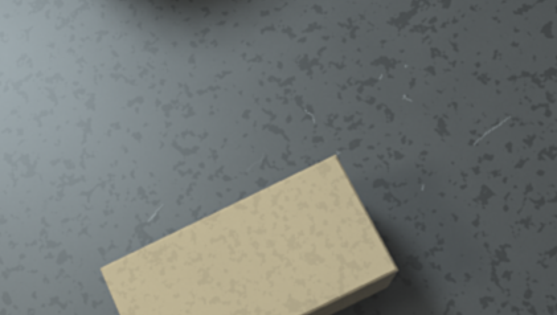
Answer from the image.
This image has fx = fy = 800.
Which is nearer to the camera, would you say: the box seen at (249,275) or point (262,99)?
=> box seen at (249,275)
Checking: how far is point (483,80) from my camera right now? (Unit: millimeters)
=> 345
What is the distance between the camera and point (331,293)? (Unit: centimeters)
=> 27.7
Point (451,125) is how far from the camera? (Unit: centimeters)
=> 33.9
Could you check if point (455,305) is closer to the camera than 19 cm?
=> no
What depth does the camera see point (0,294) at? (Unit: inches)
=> 12.8
